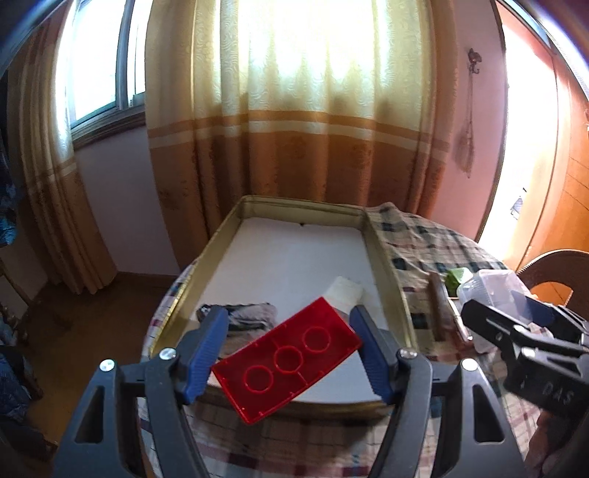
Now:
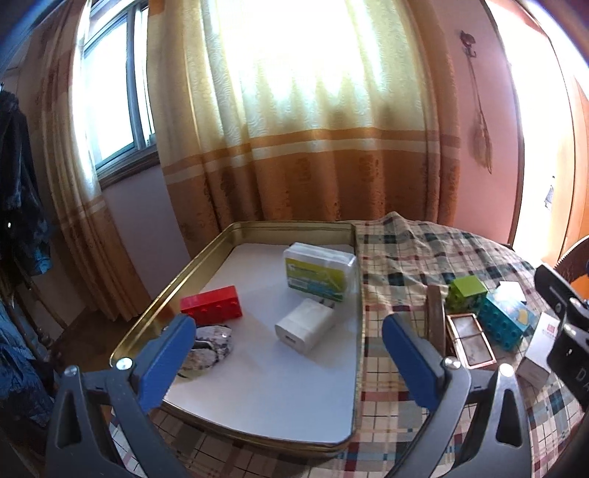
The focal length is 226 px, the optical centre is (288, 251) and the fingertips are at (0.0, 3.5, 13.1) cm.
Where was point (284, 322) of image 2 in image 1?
[327, 298]
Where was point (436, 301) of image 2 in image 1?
[439, 285]
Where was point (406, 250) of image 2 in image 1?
[403, 238]
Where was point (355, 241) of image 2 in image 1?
[369, 226]
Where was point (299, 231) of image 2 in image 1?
[308, 210]
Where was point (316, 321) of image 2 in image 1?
[354, 297]
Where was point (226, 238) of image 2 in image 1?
[237, 211]
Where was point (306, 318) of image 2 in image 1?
[345, 294]
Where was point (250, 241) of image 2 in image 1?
[259, 215]
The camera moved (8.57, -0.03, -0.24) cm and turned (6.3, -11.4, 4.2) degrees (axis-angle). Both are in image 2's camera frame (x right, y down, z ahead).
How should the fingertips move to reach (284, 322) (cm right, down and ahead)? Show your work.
Match in image 1: (327, 298)
Lens distortion: small
With the camera's turn undone = (327, 298) rotated by (-6.3, 11.4, -4.2) degrees = (382, 323)
Shift in x = 382 - 284 = 98 px
Pixels from centre = 382 - 288 = 94 px
Depth = (focal length * move right - pixels from centre * move ahead) / shift = (226 * 8.57 - 94 * (-0.24)) / 98 = (1936.82 - (-22.56)) / 98 = 1959.38 / 98 = 20.0 cm
Right of the camera: about -0.3 cm
Down from the camera: about 6.5 cm
From the fingertips = (right, down, depth) - fingertips = (-0.3, 6.5, 20.0) - (0.0, 3.5, 13.1) = (-0.3, 3.0, 6.9) cm
Between the fingers? no
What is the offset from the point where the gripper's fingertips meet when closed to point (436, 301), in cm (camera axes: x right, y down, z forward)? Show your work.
Match in image 1: (439, 285)
Lens distortion: too large to triangulate
Depth: about 19.1 cm
Right of the camera: about 15.2 cm
Down from the camera: about 5.1 cm
From the fingertips = (right, down, depth) - fingertips = (15.2, 5.1, 19.1) - (0.0, 3.5, 13.1) = (15.2, 1.6, 6.0) cm
Between the fingers? no
